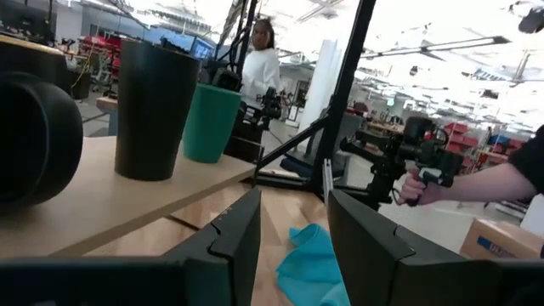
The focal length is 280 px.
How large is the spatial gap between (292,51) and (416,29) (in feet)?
7.091

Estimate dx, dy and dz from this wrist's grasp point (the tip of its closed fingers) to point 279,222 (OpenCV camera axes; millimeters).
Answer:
(1, 122, 473)

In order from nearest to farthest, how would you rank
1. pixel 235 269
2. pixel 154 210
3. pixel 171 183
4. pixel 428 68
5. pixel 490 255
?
pixel 235 269, pixel 154 210, pixel 171 183, pixel 490 255, pixel 428 68

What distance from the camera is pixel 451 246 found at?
2.701m

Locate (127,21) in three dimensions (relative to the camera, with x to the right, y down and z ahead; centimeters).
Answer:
(-262.4, -238.9, 487.6)

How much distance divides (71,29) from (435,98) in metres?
6.597

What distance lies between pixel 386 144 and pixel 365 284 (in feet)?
2.903

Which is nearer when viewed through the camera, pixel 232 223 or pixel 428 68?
pixel 232 223

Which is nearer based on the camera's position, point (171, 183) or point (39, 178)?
point (39, 178)

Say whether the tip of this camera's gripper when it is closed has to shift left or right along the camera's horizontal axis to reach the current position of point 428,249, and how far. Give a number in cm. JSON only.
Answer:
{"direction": "right", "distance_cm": 2.5}

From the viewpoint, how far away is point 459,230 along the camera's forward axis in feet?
10.353

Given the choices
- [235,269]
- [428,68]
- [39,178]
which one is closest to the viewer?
[235,269]

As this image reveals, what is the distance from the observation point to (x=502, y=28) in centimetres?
390.4

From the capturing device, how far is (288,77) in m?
5.196

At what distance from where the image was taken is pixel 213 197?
24.61 inches

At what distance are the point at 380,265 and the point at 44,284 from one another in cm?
6.4

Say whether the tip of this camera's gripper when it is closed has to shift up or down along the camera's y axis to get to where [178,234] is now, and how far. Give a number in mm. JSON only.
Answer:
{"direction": "down", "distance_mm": 110}

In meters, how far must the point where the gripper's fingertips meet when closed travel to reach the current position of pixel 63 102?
0.134

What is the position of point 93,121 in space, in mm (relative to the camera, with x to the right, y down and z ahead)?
(-2505, -475, 3801)

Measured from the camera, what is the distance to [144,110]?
25.2 cm

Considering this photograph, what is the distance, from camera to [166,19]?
4.845 m

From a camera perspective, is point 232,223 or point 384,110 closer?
point 232,223

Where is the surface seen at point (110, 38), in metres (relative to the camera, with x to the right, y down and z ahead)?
(-2.957, -2.116, 4.948)

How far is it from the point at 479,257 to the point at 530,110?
145.30 inches

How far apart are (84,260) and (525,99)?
638.0cm

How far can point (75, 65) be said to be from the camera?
492.4cm

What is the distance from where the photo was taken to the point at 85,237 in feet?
0.567
